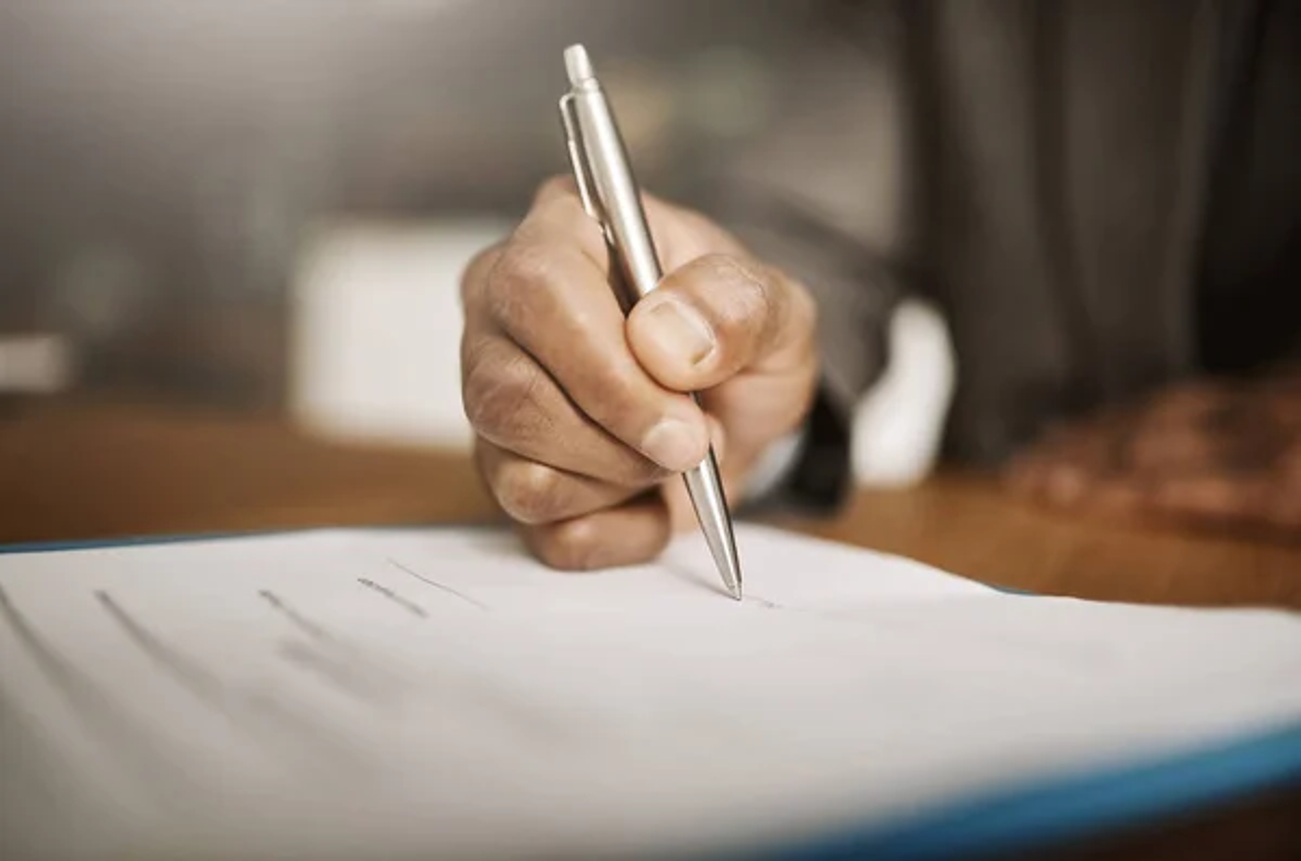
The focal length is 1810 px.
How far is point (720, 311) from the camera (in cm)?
39.1
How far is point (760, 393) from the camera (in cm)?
47.1
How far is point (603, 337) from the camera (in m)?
0.388
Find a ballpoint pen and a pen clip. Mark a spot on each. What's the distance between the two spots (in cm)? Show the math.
Ballpoint pen: at (634, 259), depth ≈ 39.9 cm
Pen clip: at (580, 157), depth ≈ 41.1 cm
Offset in the image plane ≈ 2.7 cm
Depth offset = 41.1 − 39.9 = 1.2 cm
Distance = √(offset in the image plane² + depth offset²) = √(2.7² + 1.2²) = 3.0 cm
